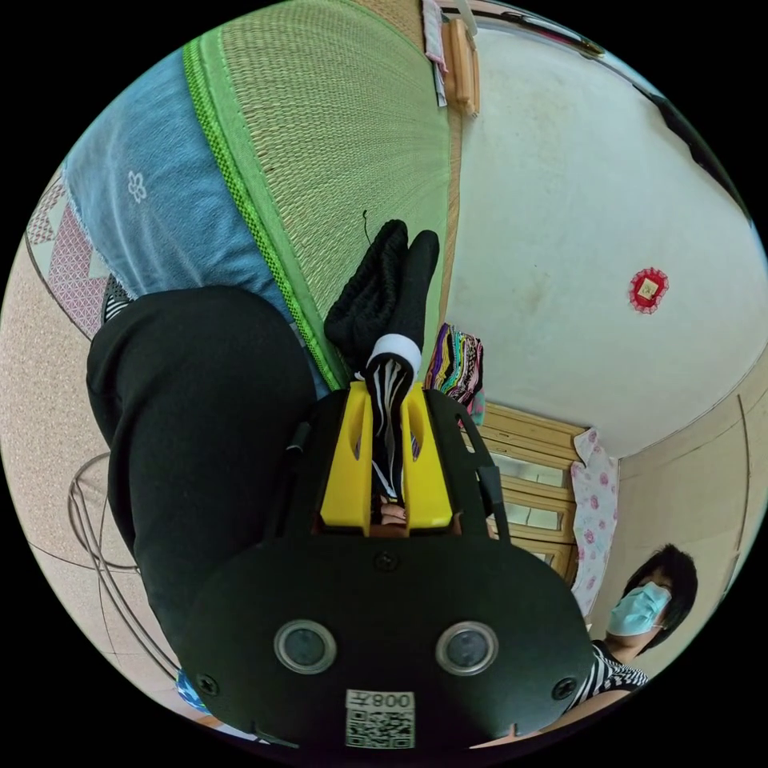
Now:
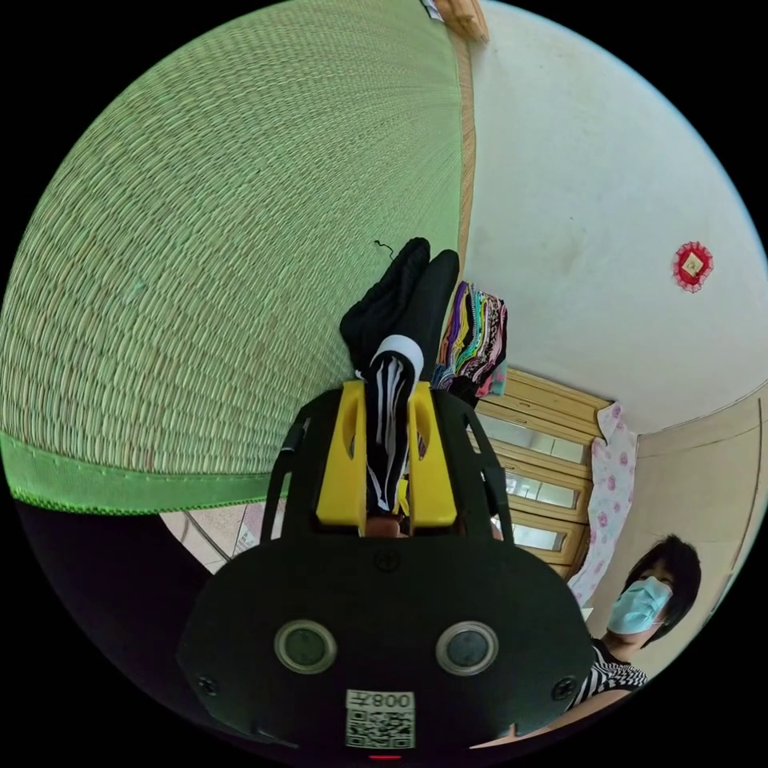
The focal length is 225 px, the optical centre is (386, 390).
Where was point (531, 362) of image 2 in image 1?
[507, 396]
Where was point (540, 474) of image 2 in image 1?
[523, 499]
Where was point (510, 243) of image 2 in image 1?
[484, 291]
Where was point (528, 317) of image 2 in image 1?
[502, 354]
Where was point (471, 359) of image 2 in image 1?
[452, 389]
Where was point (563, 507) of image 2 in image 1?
[549, 529]
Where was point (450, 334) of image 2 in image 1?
[433, 367]
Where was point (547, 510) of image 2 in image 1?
[533, 533]
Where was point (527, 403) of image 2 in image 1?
[506, 433]
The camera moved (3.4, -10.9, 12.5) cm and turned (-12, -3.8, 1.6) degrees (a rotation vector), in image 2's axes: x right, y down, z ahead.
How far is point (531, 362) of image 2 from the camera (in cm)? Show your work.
Same point in image 1: (507, 396)
Lens distortion: too large to triangulate
Depth ≈ 130.4 cm
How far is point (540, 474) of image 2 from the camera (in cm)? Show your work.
Same point in image 1: (523, 499)
Lens distortion: too large to triangulate
Depth ≈ 125.6 cm
